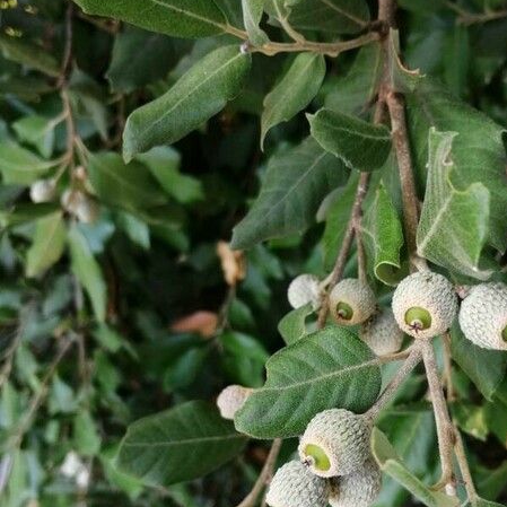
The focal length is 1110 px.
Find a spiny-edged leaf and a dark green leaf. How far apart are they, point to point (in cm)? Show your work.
Spiny-edged leaf: at (465, 154), depth ≈ 22.6 cm
Dark green leaf: at (312, 384), depth ≈ 21.5 cm
Difference in the image plane ≈ 5.6 cm
Depth difference = 22.6 - 21.5 = 1.1 cm
Total distance = sqrt(difference in the image plane^2 + depth difference^2) = sqrt(5.6^2 + 1.1^2) = 5.7 cm
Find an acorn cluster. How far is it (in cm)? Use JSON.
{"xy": [328, 470], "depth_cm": 20.2}
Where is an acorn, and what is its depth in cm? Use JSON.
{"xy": [495, 316], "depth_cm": 19.9}
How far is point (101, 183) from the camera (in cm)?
33.9
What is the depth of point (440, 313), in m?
0.20
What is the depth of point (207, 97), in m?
0.23
